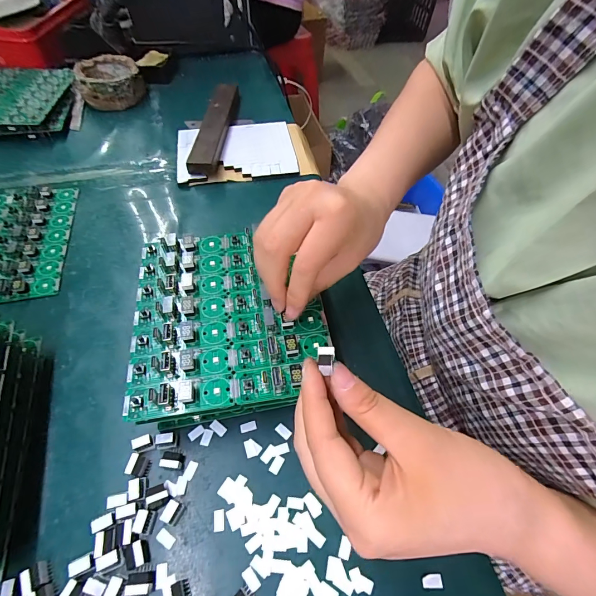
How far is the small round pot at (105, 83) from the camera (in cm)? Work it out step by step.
Edge pixels: (74, 82), (145, 82)
Real span ≈ 10.4 cm
Span in pixels = 145 - 74 = 71 px
Focal length ≈ 350 px
Distance from the camera = focal length × real span / span in pixels = 350 × 10.4 / 71 = 51.3 cm
